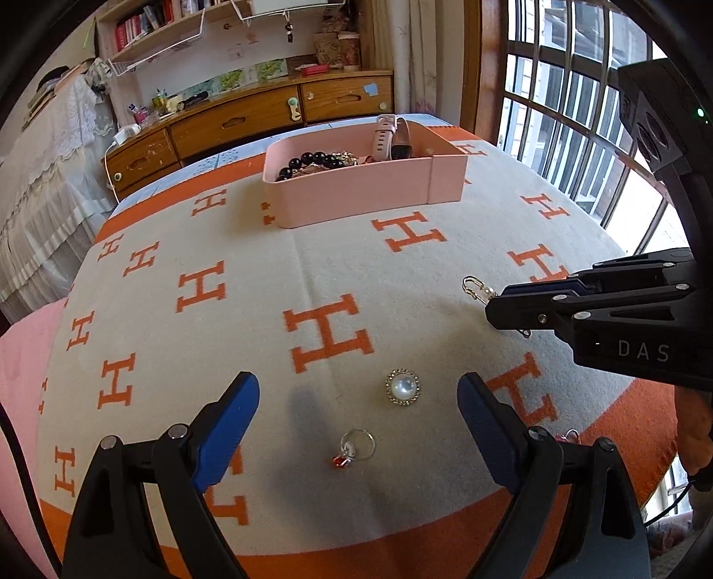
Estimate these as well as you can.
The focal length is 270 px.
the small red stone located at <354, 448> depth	11.8 cm
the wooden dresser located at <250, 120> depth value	75.7 cm
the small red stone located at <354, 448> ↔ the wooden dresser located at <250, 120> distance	102.2 cm
